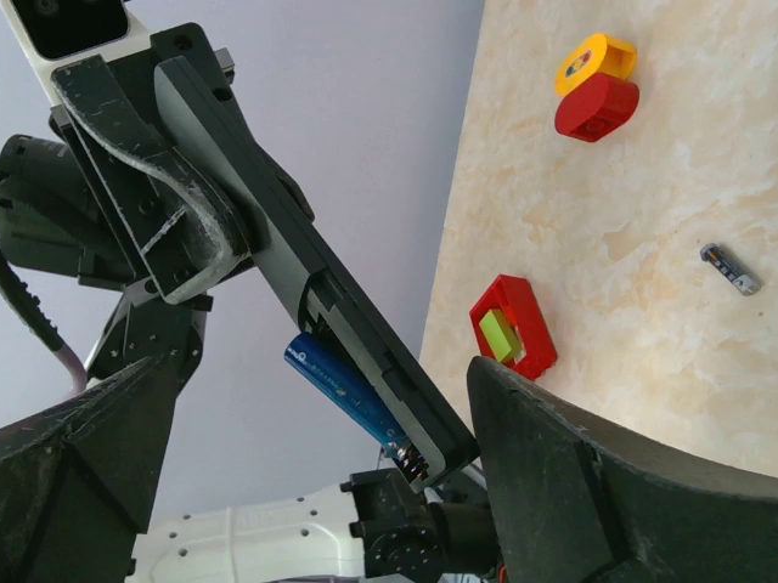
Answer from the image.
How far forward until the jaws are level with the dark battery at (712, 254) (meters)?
0.153

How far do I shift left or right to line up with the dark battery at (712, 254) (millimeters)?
248 right

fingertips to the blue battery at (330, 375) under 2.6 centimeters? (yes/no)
yes

